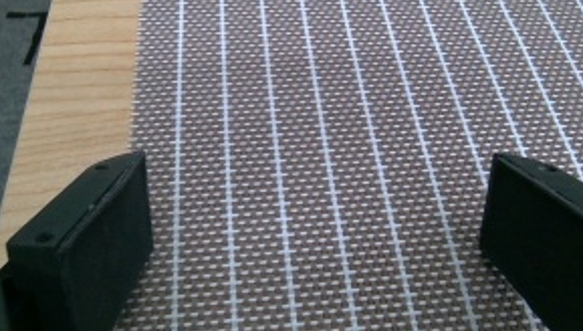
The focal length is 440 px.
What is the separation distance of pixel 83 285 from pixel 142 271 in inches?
1.33

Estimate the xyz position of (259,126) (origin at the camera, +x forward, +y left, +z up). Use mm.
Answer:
(115, 9, 10)

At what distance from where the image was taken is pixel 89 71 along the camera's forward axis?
123 millimetres

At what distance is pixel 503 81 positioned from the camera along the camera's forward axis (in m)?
0.12

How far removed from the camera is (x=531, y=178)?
0.08 metres

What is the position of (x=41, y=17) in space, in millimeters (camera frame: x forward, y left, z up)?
(1002, 591, 350)

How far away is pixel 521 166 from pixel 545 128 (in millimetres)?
45

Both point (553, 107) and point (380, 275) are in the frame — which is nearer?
point (380, 275)

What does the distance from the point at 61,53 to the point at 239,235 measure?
7.8 centimetres

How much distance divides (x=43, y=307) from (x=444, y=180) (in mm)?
89

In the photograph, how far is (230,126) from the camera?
0.12 metres

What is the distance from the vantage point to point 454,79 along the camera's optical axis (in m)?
0.12

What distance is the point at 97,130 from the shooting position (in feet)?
0.38

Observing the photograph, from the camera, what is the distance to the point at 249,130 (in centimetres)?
11.5

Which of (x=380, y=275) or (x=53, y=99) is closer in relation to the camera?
(x=380, y=275)

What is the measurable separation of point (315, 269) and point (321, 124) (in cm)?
3.9

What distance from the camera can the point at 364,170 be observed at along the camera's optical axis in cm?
11.0

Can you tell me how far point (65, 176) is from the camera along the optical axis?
0.11 metres

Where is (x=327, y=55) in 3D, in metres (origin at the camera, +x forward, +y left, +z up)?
(0.127, -0.010, 0.032)

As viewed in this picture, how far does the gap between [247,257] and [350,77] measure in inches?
2.28
